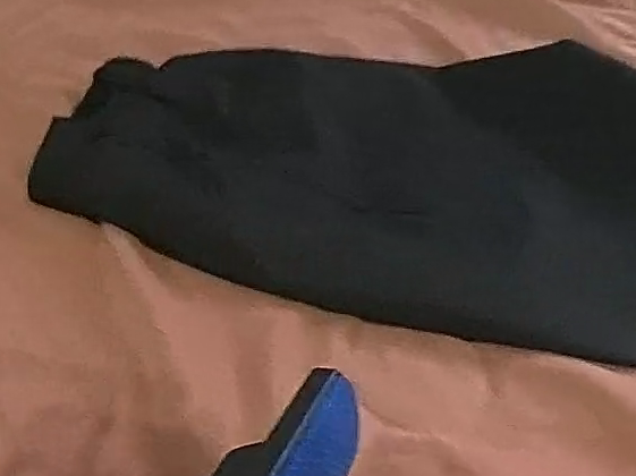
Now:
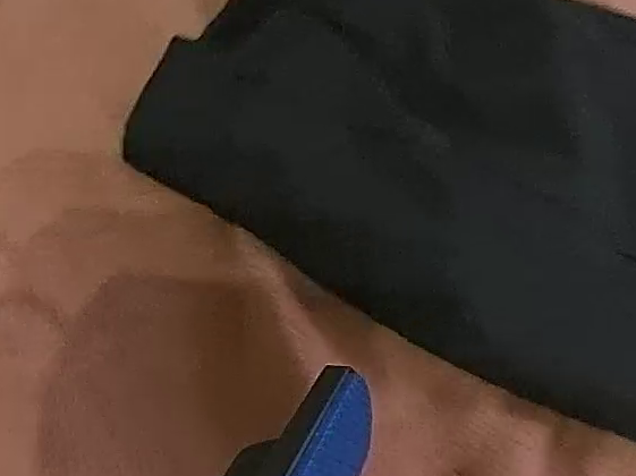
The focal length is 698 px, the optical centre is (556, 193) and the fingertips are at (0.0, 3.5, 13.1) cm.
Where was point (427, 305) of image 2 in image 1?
[228, 257]
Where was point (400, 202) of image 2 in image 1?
[201, 194]
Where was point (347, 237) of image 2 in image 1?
[175, 222]
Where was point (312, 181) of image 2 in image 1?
[145, 189]
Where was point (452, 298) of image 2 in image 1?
[243, 252]
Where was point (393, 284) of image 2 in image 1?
[205, 247]
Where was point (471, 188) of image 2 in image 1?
[242, 181]
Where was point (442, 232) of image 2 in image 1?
[225, 210]
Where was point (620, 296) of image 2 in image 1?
[353, 234]
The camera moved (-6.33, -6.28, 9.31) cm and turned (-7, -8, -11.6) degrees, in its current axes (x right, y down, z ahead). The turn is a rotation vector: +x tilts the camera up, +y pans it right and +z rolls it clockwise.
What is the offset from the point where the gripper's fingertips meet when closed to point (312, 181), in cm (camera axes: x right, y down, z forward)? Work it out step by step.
In image 1: (145, 189)
Lens distortion: too large to triangulate
Depth by eye: about 18.5 cm
Right of the camera: about -6.8 cm
Down from the camera: about -0.3 cm
Offset = (right, down, depth) - fingertips = (-6.8, -0.3, 18.5) - (0.0, 3.5, 13.1) = (-6.8, -3.8, 5.4) cm
Is that point where the fingertips would close? no
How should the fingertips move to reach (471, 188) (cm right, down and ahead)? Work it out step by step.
In image 1: (242, 181)
Lens distortion: noticeable, but triangulation still works here
With the camera's turn undone = (242, 181) rotated by (7, 8, 11.6) degrees = (366, 47)
Disparity in y = 47 - 188 = -141 px
Pixels from centre = 47 - 193 = -146 px
Depth = (focal length * move down - pixels from centre * move ahead) / disparity = (698 * (-6.28) - (-146) * 9.31) / (-141) = (-4383.44 - (-1359.26)) / (-141) = -3024.18 / (-141) = 21.4 cm
Right of the camera = (x - centre x) * depth / focal length = (471 - 556) * 21.4 / 698 = -2.6 cm
Down from the camera = (y - centre y) * depth / focal length = (188 - 193) * 21.4 / 698 = -0.2 cm
Offset = (right, down, depth) - fingertips = (-2.6, -0.2, 21.4) - (0.0, 3.5, 13.1) = (-2.6, -3.7, 8.3) cm
Is that point where the fingertips would close? no
